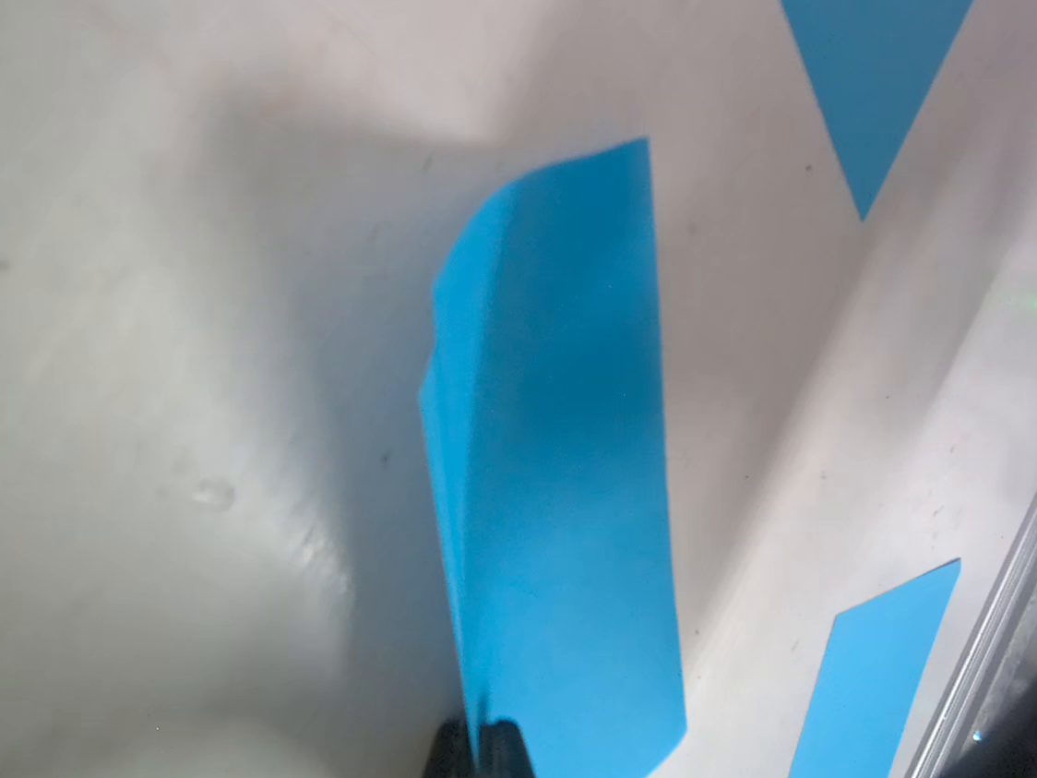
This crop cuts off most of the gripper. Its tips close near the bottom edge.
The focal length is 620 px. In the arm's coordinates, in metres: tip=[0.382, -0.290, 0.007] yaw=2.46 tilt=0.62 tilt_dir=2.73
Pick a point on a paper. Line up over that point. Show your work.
Paper: pixel (556, 477)
Where the gripper would land: (474, 736)
Gap right in the picture ≈ 0.015 m
Gap up in the picture ≈ 0.038 m
Picture right, in the arm's axes = (cos(yaw), sin(yaw)) = (cos(2.46), sin(2.46)) = (-0.777, 0.630)
Picture up, in the arm's axes = (-sin(yaw), cos(yaw)) = (-0.630, -0.777)
Move = gap right · picture right + gap up · picture up = 0.015 · (-0.777, 0.630) + 0.038 · (-0.630, -0.777) = (-0.036, -0.020) m
Goal = tip + move = (0.382, -0.290) + (-0.036, -0.020) = (0.346, -0.310) m
Distance to move = √((-0.036)² + (-0.020)²) = 0.041 m
Already lined up (within 0.02 m)? 0.041 ≥ 0.02, so no
